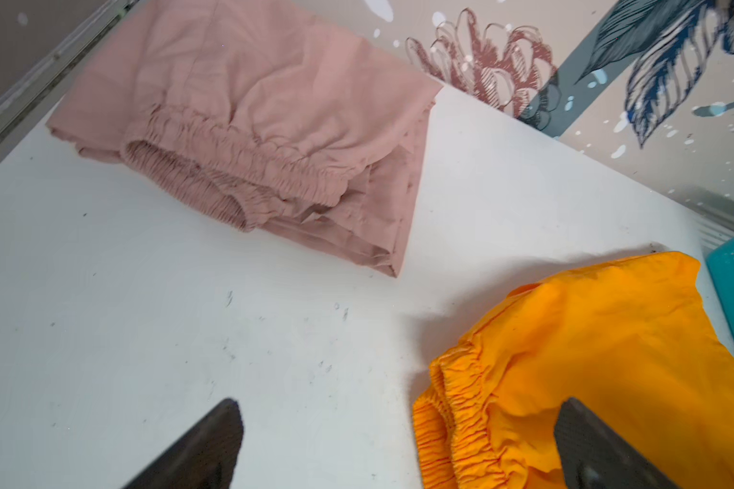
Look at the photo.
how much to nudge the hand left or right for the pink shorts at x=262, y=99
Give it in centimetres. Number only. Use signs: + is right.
-12.4

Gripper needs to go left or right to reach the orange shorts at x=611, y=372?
right

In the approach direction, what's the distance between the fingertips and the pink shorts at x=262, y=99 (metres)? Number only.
0.268

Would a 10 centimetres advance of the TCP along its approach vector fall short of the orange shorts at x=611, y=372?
yes

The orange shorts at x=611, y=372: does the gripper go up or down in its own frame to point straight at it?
down

